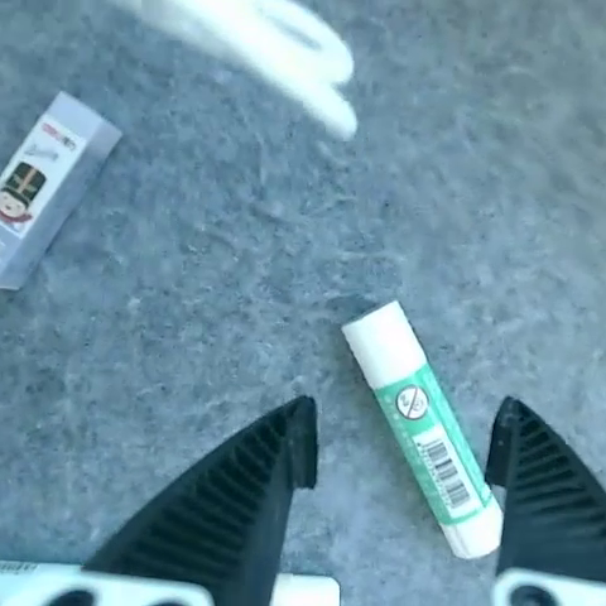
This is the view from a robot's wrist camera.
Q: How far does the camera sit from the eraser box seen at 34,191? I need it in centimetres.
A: 16.8 cm
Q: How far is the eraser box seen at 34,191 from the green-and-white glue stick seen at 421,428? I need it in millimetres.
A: 134 mm
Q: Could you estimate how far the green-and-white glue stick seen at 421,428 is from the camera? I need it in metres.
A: 0.172 m
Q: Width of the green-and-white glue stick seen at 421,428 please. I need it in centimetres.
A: 1.9 cm
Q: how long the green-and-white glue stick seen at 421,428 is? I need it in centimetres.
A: 8.2 cm
